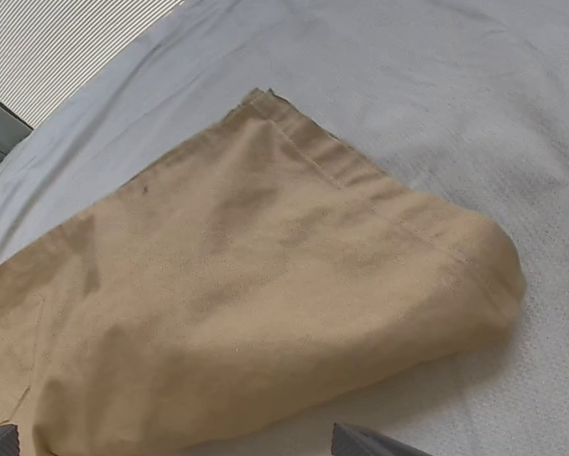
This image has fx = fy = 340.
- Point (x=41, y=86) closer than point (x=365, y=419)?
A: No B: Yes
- A
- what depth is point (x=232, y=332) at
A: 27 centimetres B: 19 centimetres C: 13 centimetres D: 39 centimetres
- C
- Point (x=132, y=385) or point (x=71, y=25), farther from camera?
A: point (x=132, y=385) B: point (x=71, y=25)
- B
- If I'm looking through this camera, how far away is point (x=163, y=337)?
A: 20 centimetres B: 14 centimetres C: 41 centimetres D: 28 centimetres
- B
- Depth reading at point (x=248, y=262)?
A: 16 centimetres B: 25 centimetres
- A
